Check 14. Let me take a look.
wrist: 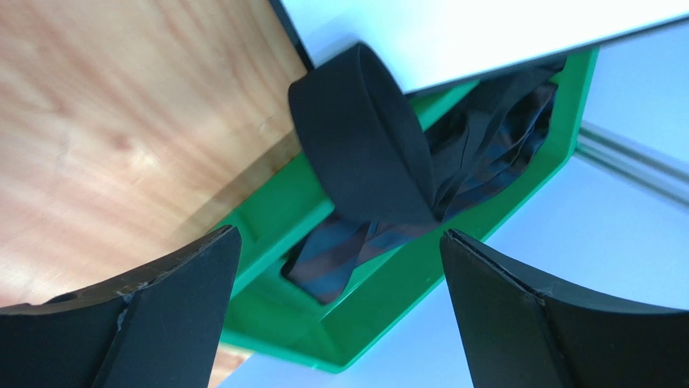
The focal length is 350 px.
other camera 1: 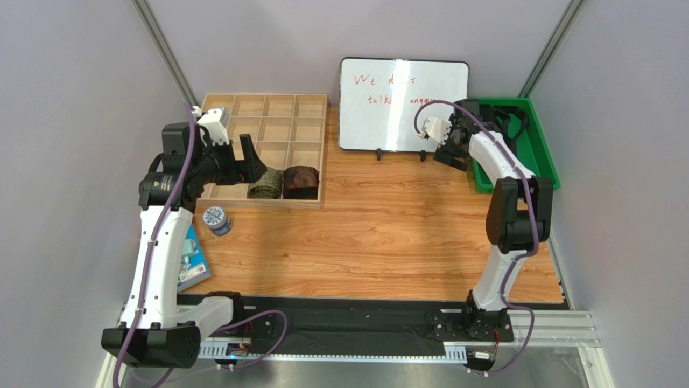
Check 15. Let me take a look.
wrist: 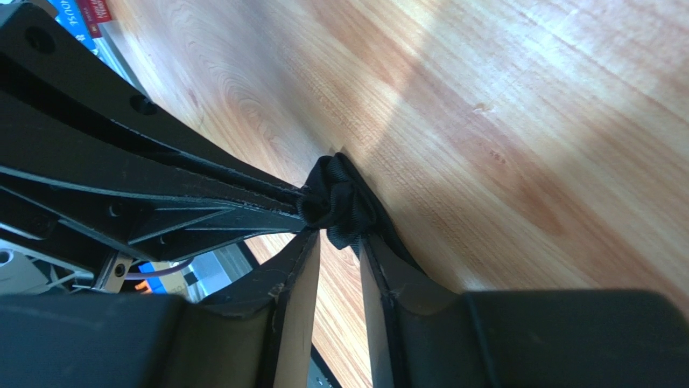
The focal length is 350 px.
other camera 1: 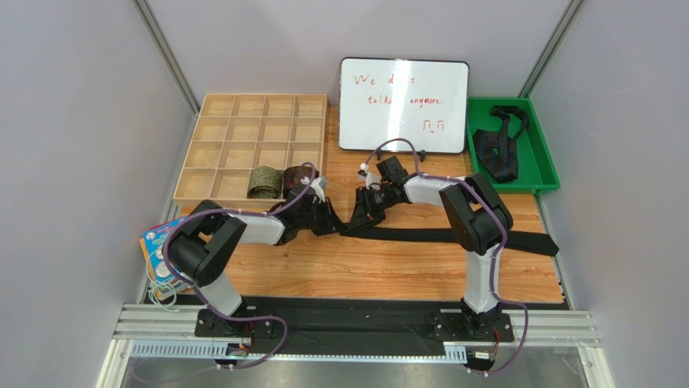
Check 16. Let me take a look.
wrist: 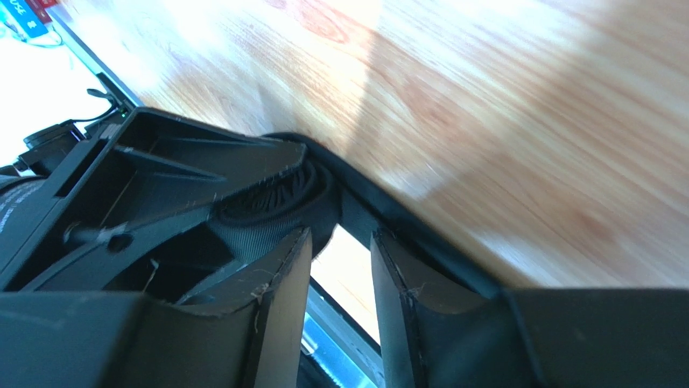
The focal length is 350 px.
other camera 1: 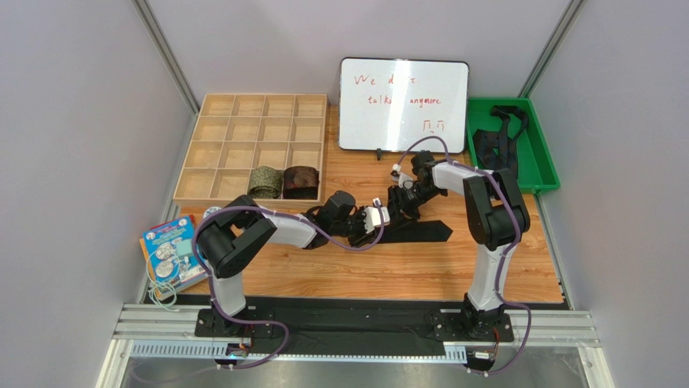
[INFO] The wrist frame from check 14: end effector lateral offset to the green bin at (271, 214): Left by 43 mm.
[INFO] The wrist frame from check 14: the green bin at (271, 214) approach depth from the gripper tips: 47 mm.
